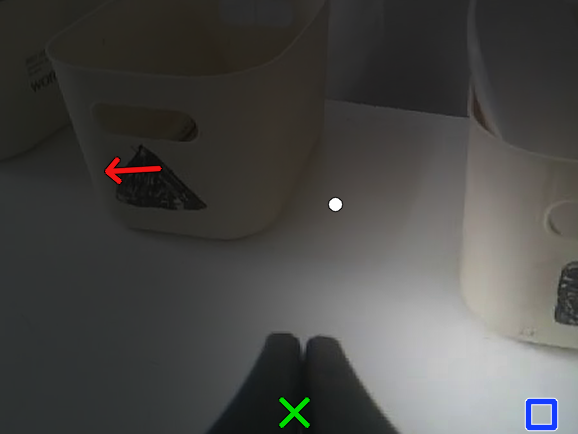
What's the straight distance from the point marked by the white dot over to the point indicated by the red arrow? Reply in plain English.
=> About 0.20 metres, straight-line.
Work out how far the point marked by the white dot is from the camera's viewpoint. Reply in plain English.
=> Maybe 0.57 metres.
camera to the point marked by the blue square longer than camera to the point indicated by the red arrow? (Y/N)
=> N
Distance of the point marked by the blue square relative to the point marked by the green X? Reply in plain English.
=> I'd say 0.33 metres.
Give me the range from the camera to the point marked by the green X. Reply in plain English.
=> That's 0.09 metres.
